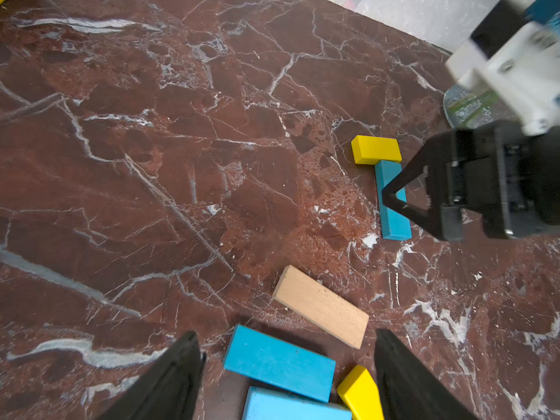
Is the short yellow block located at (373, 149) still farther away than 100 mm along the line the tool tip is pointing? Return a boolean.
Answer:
true
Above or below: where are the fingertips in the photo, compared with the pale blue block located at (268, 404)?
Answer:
above
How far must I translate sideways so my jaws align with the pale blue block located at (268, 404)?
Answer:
left by 13 mm
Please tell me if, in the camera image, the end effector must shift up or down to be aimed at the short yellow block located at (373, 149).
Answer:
up
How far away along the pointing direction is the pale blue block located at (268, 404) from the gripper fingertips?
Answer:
about 34 mm
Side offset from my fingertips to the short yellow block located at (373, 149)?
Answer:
right by 108 mm
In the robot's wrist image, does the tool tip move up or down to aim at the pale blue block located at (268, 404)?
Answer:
down
